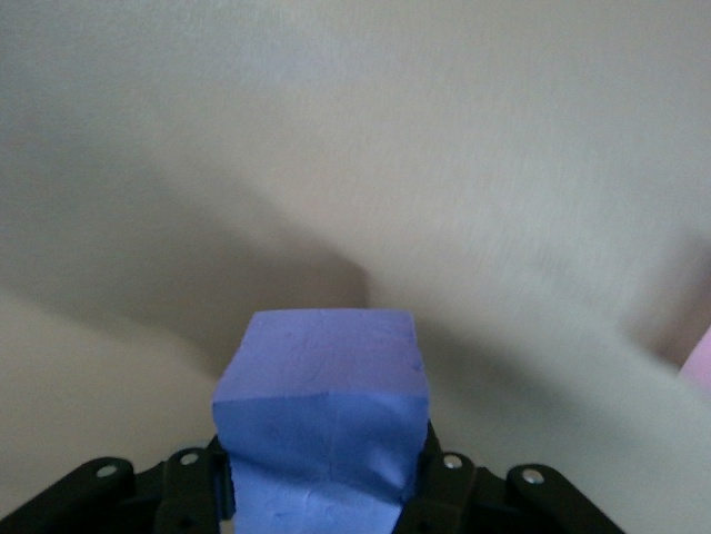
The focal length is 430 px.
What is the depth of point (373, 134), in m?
0.18
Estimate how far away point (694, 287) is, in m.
0.20
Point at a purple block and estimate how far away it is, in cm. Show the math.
Position in the image: (322, 397)
Opposite edges: (216, 421), (427, 421)
Span in pixels = 427 - 216 = 211 px
True span: about 5.9 cm
Depth = focal length * true span / span in pixels = 430 * 5.9 / 211 = 12.0 cm
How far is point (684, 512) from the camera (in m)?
0.25
